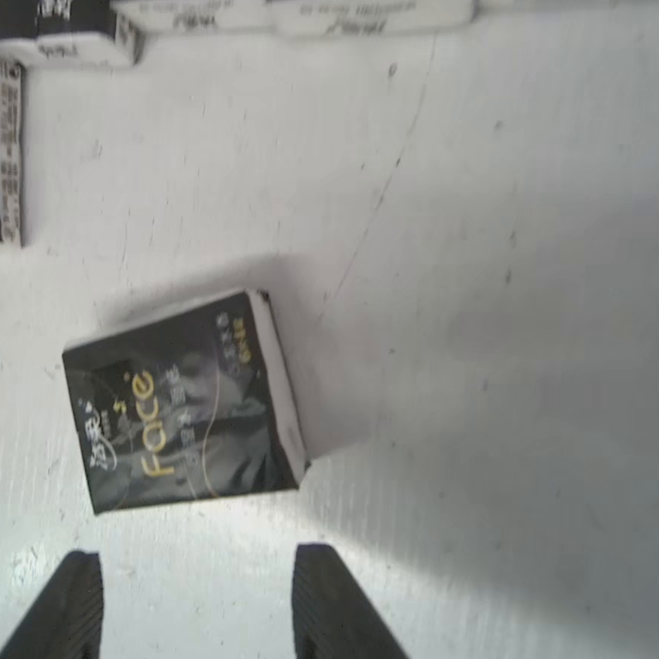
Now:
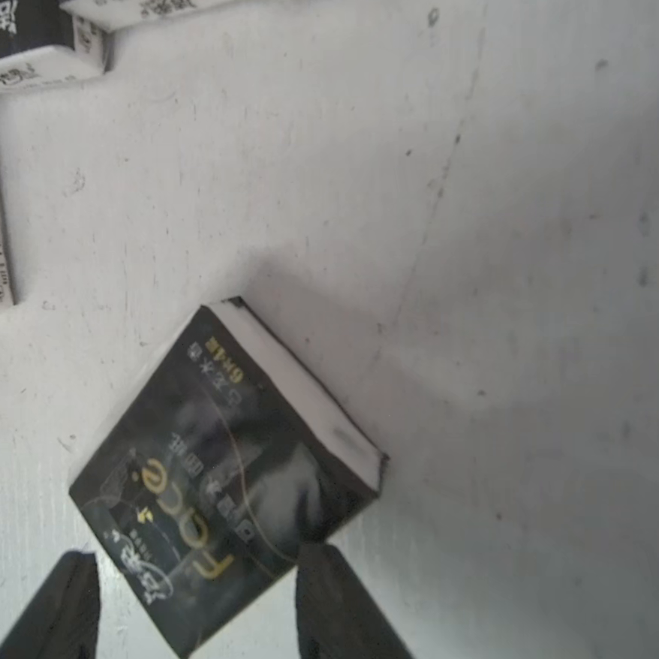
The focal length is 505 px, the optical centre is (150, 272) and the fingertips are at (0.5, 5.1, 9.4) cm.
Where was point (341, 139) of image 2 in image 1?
[314, 148]
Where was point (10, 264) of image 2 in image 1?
[23, 211]
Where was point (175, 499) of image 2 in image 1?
[151, 409]
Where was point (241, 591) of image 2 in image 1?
[168, 493]
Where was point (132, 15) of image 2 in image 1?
[165, 23]
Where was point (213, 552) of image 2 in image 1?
[161, 459]
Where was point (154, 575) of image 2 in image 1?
[106, 450]
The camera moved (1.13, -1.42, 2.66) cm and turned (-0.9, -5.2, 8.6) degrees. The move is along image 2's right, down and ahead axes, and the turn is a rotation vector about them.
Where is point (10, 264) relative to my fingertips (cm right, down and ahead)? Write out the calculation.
In image 1: (23, 211)
Lens distortion: small
With the camera's turn undone = (23, 211) rotated by (0.9, 5.2, -8.6) degrees = (62, 220)
Disparity in x = 62 - 10 = 52 px
Pixels from centre = 62 - 150 = -88 px
Depth = (focal length × move right - pixels from centre × move ahead) / disparity = (505 × 1.13 - (-88) × 2.66) / 52 = (570.65 - (-234.08)) / 52 = 804.73 / 52 = 15.5 cm
Right of the camera = (x - centre x) × depth / focal length = (10 - 150) × 15.5 / 505 = -4.3 cm
Down from the camera = (y - centre y) × depth / focal length = (264 - 272) × 15.5 / 505 = -0.2 cm
From the fingertips = (right, down, depth) - fingertips = (-4.3, -0.2, 15.5) - (0.5, 5.1, 9.4) = (-4.8, -5.3, 6.1) cm
Would the fingertips close on that exact spot? no
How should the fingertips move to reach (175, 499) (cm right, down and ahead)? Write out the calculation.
In image 1: (151, 409)
Lens distortion: small
With the camera's turn undone = (151, 409) rotated by (0.9, 5.2, -8.6) degrees = (217, 396)
Disparity in y = 396 - 499 = -103 px
Pixels from centre = 396 - 272 = 124 px
Depth = (focal length × move down - pixels from centre × move ahead) / disparity = (505 × (-1.42) - 124 × 2.66) / (-103) = (-717.1 - 329.84) / (-103) = -1046.94 / (-103) = 10.2 cm
Right of the camera ≈ 0.5 cm
Down from the camera ≈ 4.3 cm
From the fingertips = (right, down, depth) - fingertips = (0.5, 4.3, 10.2) - (0.5, 5.1, 9.4) = (0.0, -0.8, 0.8) cm
Would the fingertips close on that exact spot? maybe
